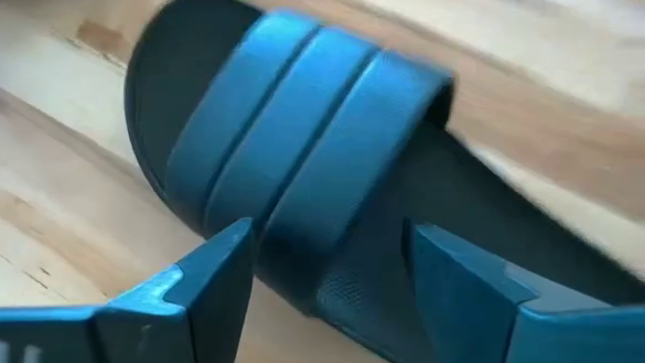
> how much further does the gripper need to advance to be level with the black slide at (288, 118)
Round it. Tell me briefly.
Something like 2 cm.
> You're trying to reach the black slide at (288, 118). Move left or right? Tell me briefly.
Pretty sure it's left.
